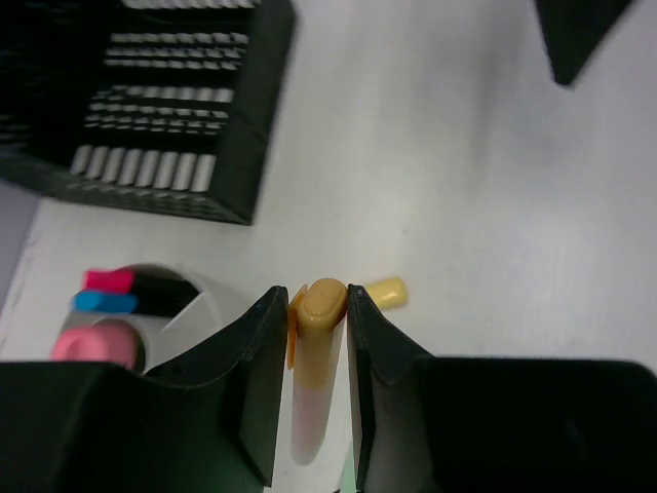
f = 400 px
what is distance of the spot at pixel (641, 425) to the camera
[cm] 3.0 cm
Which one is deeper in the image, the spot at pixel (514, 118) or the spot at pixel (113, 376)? the spot at pixel (514, 118)
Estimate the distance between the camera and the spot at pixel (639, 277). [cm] 32.3 cm
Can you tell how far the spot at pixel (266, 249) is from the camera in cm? 39.7 cm
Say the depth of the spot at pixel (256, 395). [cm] 8.8 cm
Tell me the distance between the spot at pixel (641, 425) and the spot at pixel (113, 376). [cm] 4.6 cm
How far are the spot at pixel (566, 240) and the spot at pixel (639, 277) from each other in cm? 6.1 cm
